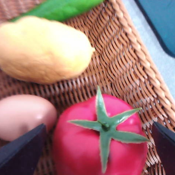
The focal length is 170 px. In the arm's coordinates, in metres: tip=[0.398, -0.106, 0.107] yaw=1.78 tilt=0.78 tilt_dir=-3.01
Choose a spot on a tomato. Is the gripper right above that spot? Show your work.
Tomato: pixel (100, 145)
Spot straight below the gripper: (100, 127)
Error right in the picture ≈ -0.001 m
Error up in the picture ≈ -0.013 m
Picture right, in the arm's axes = (cos(yaw), sin(yaw)) = (cos(1.78), sin(1.78)) = (-0.208, 0.978)
Picture up, in the arm's axes = (-sin(yaw), cos(yaw)) = (-0.978, -0.208)
Move = error right · picture right + error up · picture up = -0.001 · (-0.208, 0.978) + (-0.013) · (-0.978, -0.208) = (0.013, 0.002) m
Goal = tip + move = (0.398, -0.106) + (0.013, 0.002) = (0.411, -0.104) m
Distance to move = √(0.013² + 0.002²) = 0.013 m
Lined up (within 0.02 m)? 0.013 < 0.02, so yes
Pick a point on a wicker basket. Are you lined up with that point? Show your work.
Wicker basket: pixel (137, 69)
Spot straight below the gripper: (100, 127)
Error right in the picture ≈ 0.040 m
Error up in the picture ≈ 0.063 m
Picture right, in the arm's axes = (cos(yaw), sin(yaw)) = (cos(1.78), sin(1.78)) = (-0.208, 0.978)
Picture up, in the arm's axes = (-sin(yaw), cos(yaw)) = (-0.978, -0.208)
Move = error right · picture right + error up · picture up = 0.040 · (-0.208, 0.978) + 0.063 · (-0.978, -0.208) = (-0.070, 0.026) m
Goal = tip + move = (0.398, -0.106) + (-0.070, 0.026) = (0.328, -0.080) m
Distance to move = √((-0.070)² + 0.026²) = 0.075 m
Lined up (within 0.02 m)? 0.075 ≥ 0.02, so no
